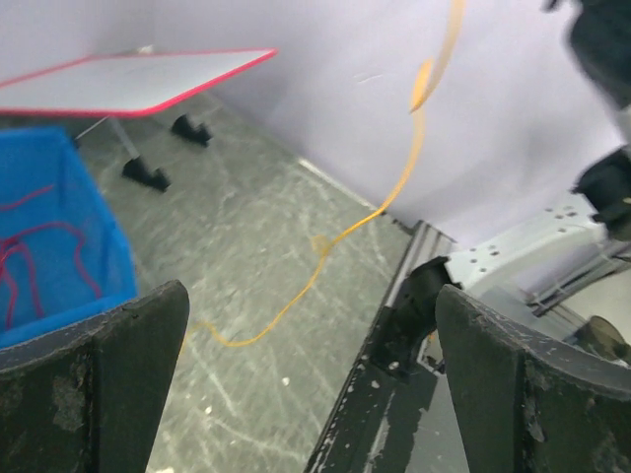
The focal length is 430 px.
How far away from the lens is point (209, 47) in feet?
2.930

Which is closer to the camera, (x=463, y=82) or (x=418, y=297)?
(x=418, y=297)

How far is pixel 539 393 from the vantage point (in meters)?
0.075

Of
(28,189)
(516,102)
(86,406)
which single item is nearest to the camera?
(86,406)

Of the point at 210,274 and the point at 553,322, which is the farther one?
the point at 553,322

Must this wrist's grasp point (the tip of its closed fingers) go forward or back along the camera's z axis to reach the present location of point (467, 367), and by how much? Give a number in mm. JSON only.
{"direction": "back", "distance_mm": 37}

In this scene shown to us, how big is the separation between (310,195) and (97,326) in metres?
0.730

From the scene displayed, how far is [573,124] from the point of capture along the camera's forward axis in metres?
0.694

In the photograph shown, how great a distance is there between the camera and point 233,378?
1.760ft

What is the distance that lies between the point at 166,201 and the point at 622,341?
33.96 inches

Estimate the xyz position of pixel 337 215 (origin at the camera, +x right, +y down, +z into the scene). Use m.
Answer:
(0.043, -0.041, 0.817)

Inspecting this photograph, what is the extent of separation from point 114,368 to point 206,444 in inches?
17.15

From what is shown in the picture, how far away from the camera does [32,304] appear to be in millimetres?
496

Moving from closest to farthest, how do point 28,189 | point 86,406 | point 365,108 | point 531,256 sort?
1. point 86,406
2. point 531,256
3. point 28,189
4. point 365,108

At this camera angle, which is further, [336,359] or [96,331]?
[336,359]

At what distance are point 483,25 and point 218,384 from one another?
0.666 meters

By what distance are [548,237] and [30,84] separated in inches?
30.93

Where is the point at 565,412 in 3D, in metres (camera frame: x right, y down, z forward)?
(0.040, 0.028, 0.066)

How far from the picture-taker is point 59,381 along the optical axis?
0.079 meters

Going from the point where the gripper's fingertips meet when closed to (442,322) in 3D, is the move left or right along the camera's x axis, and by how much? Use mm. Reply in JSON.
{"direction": "right", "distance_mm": 43}

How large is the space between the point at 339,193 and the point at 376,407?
43.0 cm

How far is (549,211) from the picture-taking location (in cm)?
53.3

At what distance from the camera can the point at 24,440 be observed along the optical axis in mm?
70

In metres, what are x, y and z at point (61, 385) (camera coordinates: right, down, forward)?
(-0.047, 0.028, 0.080)

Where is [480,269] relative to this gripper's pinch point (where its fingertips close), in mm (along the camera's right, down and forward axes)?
(222, 26, 411)

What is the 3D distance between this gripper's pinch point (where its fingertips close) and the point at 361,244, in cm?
64.9

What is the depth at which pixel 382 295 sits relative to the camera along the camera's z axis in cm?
73.2
